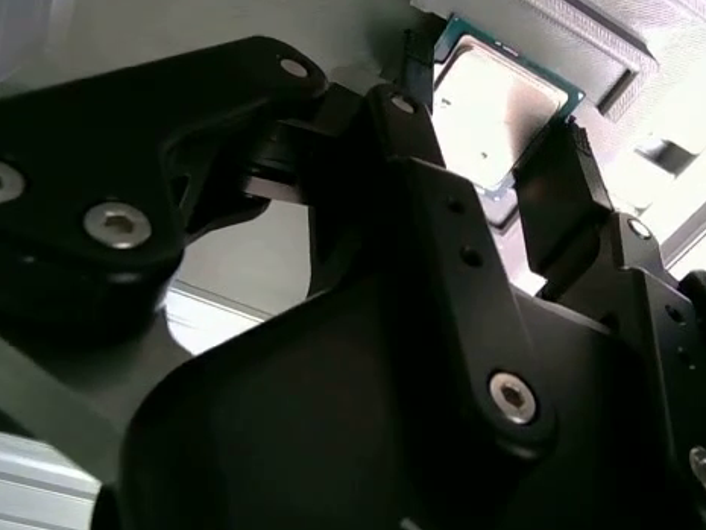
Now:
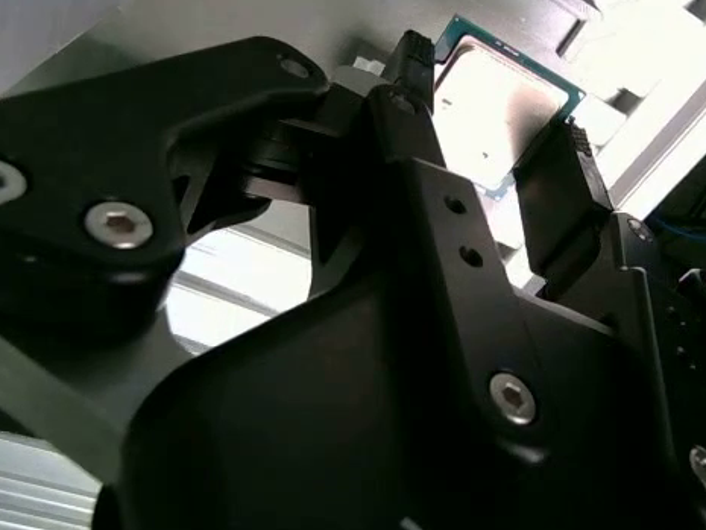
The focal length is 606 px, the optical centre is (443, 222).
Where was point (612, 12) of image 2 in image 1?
[668, 58]
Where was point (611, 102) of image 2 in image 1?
[653, 157]
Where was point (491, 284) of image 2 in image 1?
on the gripper
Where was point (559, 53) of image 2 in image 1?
[601, 111]
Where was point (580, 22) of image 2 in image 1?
[630, 73]
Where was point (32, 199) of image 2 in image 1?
on the gripper
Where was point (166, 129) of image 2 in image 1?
on the gripper
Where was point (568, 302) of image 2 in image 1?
on the gripper
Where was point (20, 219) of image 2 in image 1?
on the gripper
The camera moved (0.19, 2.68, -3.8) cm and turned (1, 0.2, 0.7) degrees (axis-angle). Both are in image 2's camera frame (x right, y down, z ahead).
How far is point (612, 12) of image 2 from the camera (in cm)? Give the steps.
Same point in image 1: (668, 58)
Lens distortion: small
Corrected for the turn = (668, 58) rotated by (-1, -0.2, -0.7) degrees = (663, 67)
Parallax in y = 67 − 12 = 55 px
Pixels from centre = 67 − 222 = -155 px
Depth = (focal length × move down − pixels from centre × move ahead) ÷ parallax = (606 × 2.68 − (-155) × (-3.8)) ÷ 55 = (1624.08 − 589) ÷ 55 = 1035.08 ÷ 55 = 18.8 cm
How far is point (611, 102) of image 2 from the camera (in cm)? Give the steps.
Same point in image 1: (653, 157)
Lens distortion: small
Corrected for the turn = (653, 157) rotated by (-1, -0.2, -0.7) degrees = (650, 165)
Parallax in y = 165 − 102 = 63 px
Pixels from centre = 165 − 222 = -57 px
Depth = (focal length × move down − pixels from centre × move ahead) ÷ parallax = (606 × 2.68 − (-57) × (-3.8)) ÷ 63 = (1624.08 − 216.6) ÷ 63 = 1407.48 ÷ 63 = 22.3 cm
